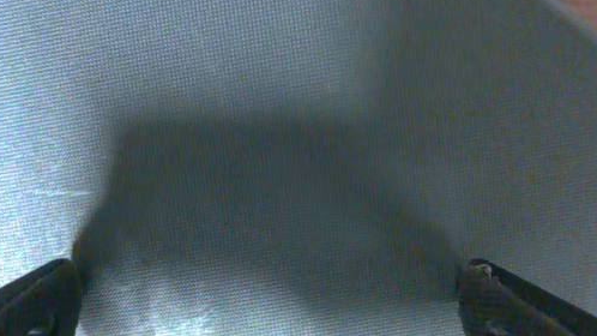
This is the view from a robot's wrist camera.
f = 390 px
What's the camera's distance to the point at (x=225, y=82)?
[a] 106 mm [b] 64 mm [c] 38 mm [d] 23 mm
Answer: [a]
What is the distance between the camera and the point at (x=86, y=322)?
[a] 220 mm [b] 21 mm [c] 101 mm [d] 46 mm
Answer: [c]
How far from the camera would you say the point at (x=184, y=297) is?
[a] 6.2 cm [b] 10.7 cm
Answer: [b]
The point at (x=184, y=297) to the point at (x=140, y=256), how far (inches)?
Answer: 0.6 in
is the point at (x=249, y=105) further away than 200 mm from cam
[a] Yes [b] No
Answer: [b]
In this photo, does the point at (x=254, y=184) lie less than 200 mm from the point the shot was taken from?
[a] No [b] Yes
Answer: [b]
